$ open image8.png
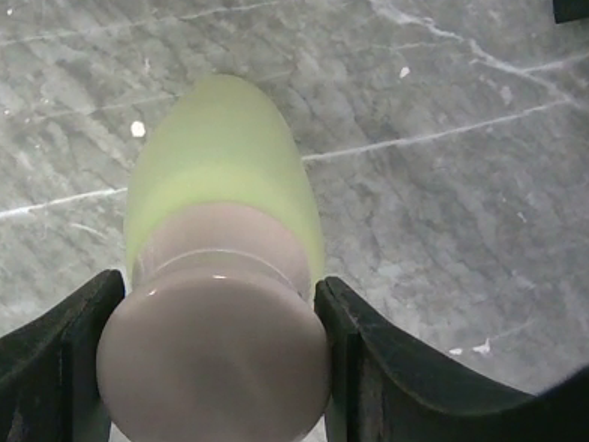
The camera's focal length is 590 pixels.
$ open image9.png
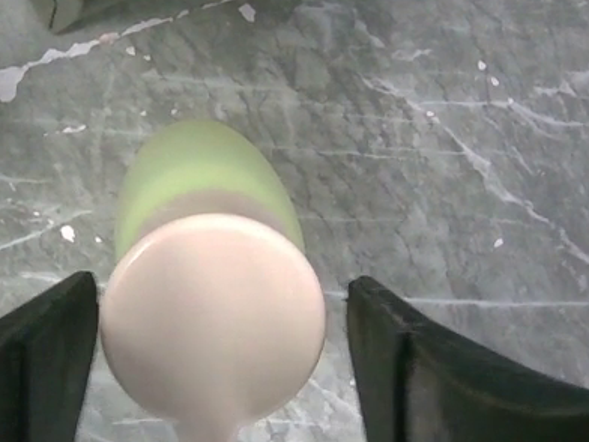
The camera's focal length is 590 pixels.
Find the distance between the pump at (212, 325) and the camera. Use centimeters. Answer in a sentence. Measured from the camera, the pump at (212, 325) is 12.1 centimeters away.
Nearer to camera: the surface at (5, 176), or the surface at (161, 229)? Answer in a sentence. Between the surface at (5, 176) and the surface at (161, 229), the lens is nearest to the surface at (161, 229).
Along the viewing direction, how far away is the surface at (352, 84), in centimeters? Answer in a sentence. From the viewpoint of this photo, the surface at (352, 84) is 30.0 centimeters away.
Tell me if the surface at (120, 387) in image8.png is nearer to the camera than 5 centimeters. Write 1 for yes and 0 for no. 0
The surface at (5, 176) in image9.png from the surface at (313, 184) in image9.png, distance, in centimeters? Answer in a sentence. Measured point to point, the surface at (5, 176) in image9.png and the surface at (313, 184) in image9.png are 15.5 centimeters apart.
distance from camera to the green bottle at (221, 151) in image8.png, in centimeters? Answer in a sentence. The image puts the green bottle at (221, 151) in image8.png at a depth of 16.3 centimeters.
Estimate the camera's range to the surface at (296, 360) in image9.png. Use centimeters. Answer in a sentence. Along the camera's viewing axis, the surface at (296, 360) in image9.png is 12.5 centimeters out.
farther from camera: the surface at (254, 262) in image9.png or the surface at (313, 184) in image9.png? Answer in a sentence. Between the surface at (254, 262) in image9.png and the surface at (313, 184) in image9.png, the one lying at greater depth is the surface at (313, 184) in image9.png.
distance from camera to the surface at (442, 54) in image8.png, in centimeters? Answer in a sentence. The surface at (442, 54) in image8.png sits 29.0 centimeters from the camera.
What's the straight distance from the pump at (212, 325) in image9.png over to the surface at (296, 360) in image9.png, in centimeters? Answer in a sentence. A string stretched from the pump at (212, 325) in image9.png to the surface at (296, 360) in image9.png would measure 1.9 centimeters.
